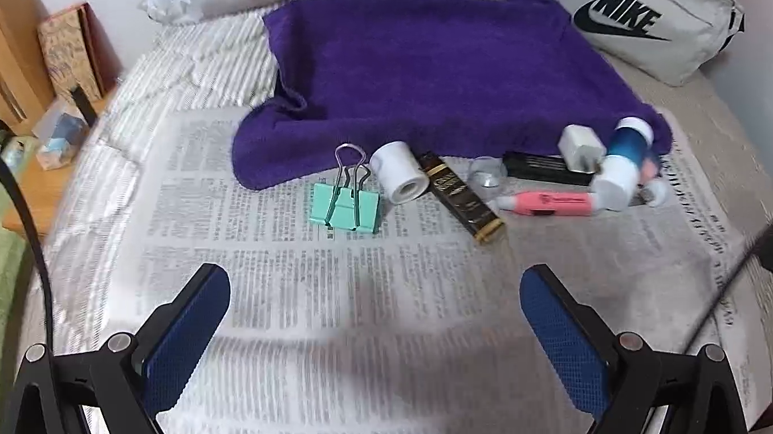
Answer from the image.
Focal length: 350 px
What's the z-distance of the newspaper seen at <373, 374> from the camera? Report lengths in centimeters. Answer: 15.9 centimeters
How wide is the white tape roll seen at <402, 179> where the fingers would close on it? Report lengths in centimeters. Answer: 2.8 centimeters
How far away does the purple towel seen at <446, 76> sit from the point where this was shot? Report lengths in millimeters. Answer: 319 millimeters
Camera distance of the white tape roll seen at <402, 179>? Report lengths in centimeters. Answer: 21.8 centimeters
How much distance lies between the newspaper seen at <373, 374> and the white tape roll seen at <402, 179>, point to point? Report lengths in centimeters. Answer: 11.8 centimeters
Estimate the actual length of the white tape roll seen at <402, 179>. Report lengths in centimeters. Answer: 4.2 centimeters
